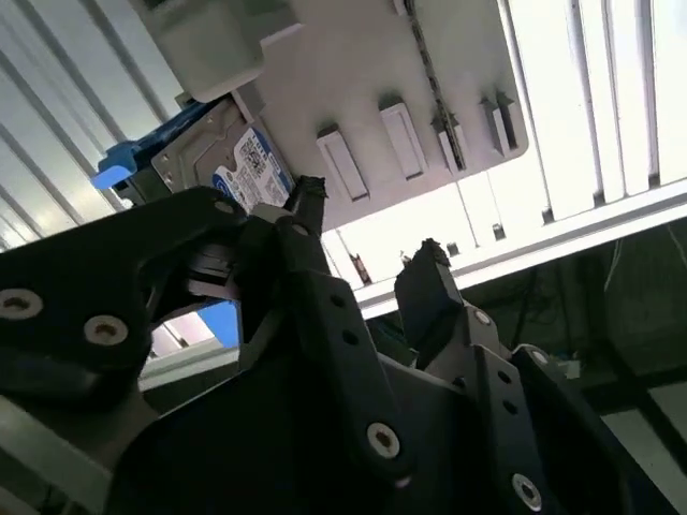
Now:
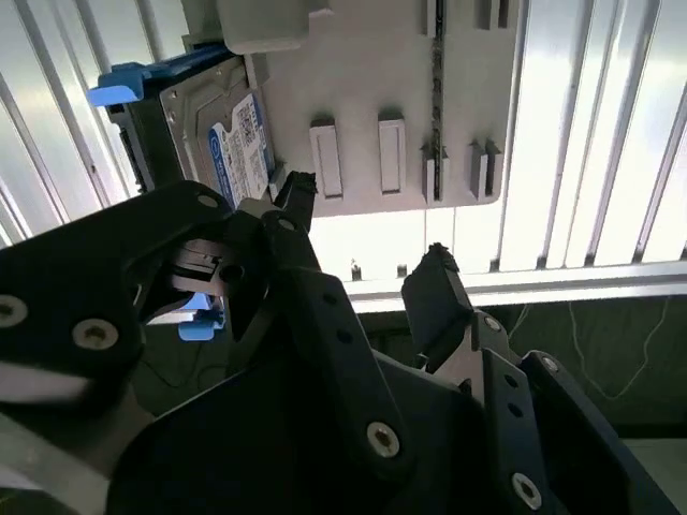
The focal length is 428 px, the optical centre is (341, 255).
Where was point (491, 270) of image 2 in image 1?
[546, 222]
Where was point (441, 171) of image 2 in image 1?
[456, 139]
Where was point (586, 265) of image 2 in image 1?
[652, 187]
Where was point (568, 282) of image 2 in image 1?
[636, 211]
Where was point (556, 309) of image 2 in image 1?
[655, 238]
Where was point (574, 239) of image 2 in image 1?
[629, 164]
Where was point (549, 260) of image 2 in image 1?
[606, 194]
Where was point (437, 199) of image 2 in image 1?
[461, 168]
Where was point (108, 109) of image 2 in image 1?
[116, 188]
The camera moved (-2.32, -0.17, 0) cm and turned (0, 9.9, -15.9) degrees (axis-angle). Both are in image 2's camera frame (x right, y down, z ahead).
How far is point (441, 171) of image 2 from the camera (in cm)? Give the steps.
In image 1: (456, 139)
Lens distortion: small
With the camera's turn undone = (456, 139) rotated by (0, -9.9, 15.9) degrees = (406, 168)
Shift in x = 406 - 441 = -35 px
Pixels from centre = 406 - 341 = 65 px
Depth = (focal length × move right - pixels from centre × move ahead) / shift = (428 × (-2.32) - 65 × 0) / (-35) = (-992.96 - 0) / (-35) = -992.96 / (-35) = 28.4 cm
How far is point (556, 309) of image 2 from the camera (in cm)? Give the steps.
In image 1: (655, 238)
Lens distortion: small
With the camera's turn undone = (655, 238) rotated by (0, -9.9, 15.9) degrees = (548, 308)
Shift in x = 548 - 556 = -8 px, too small to triangulate
Depth ≈ 136.5 cm
